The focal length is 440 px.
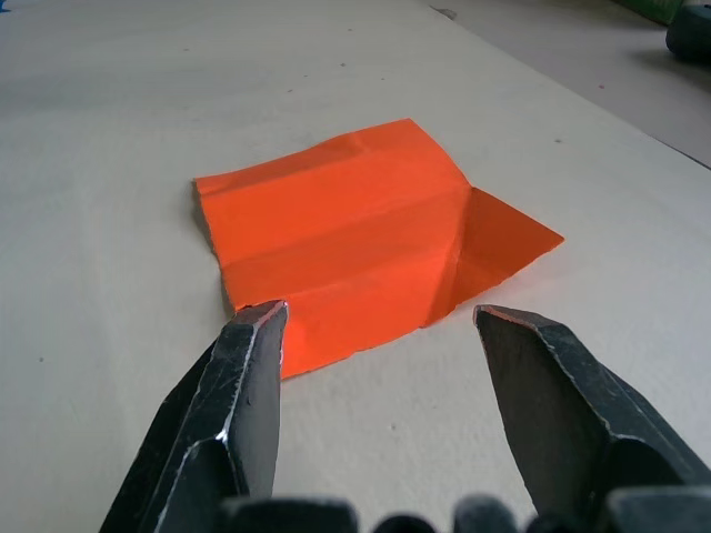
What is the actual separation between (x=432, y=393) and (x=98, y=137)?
0.261 meters

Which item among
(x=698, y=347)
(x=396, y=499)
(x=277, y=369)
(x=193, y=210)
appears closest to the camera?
(x=277, y=369)

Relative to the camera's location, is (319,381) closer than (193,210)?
Yes

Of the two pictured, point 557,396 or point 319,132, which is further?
point 319,132

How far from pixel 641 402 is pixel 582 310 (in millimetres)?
140

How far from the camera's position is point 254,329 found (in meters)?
0.078

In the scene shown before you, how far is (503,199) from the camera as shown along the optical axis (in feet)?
0.781

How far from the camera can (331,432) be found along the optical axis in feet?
0.514

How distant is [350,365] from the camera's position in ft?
0.576

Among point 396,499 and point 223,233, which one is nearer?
point 396,499

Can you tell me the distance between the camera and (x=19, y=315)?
0.186 m

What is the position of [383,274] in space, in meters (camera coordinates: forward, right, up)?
(0.196, 0.013, -0.006)

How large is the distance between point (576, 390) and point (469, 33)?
407 millimetres

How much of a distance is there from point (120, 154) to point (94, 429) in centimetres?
17.6

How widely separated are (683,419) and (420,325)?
10.4cm

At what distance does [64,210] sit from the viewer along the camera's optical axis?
23.3 cm

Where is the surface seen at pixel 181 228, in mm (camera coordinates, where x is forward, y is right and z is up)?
(224, -90, 17)

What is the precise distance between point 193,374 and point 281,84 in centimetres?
30.1

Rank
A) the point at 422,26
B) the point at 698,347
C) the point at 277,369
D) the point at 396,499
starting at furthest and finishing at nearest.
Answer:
the point at 422,26, the point at 698,347, the point at 396,499, the point at 277,369

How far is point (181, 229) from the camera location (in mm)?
224

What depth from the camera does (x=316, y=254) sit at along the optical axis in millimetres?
207

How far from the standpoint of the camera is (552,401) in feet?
0.233

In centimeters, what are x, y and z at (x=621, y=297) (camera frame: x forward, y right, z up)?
(19.7, 12.3, -1.6)
